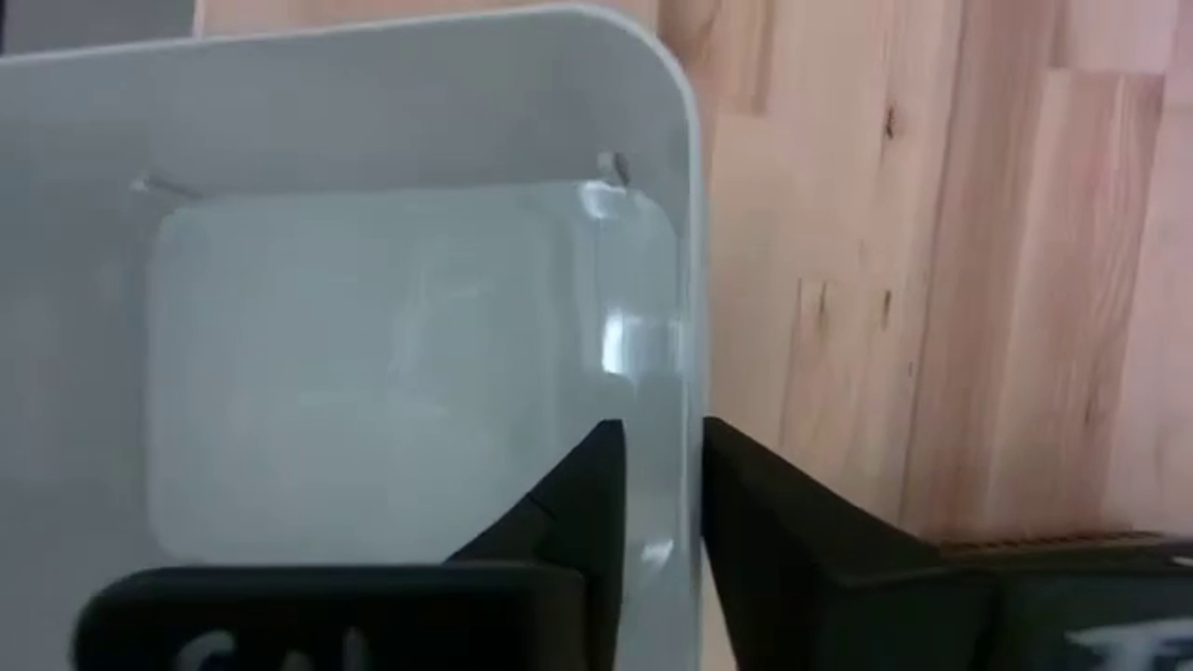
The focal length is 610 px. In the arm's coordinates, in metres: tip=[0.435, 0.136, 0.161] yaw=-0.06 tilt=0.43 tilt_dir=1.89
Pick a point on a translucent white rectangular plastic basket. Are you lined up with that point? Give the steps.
Translucent white rectangular plastic basket: at (373, 319)
Where the gripper would land: (688, 402)
Gap right in the picture ≈ -0.114 m
Gap up in the picture ≈ 0.034 m
Picture right, in the arm's axes = (cos(yaw), sin(yaw)) = (cos(-0.06), sin(-0.06)) = (0.998, -0.060)
Picture up, in the arm's axes = (-sin(yaw), cos(yaw)) = (0.060, 0.998)
Move = gap right * picture right + gap up * picture up = -0.114 * (0.998, -0.060) + 0.034 * (0.060, 0.998) = (-0.112, 0.041) m
Goal = tip + move = (0.435, 0.136) + (-0.112, 0.041) = (0.323, 0.177) m
Distance to move = sqrt((-0.112)^2 + 0.041^2) = 0.119 m
Lined up (within 0.02 m)? 0.119 >= 0.02, so no
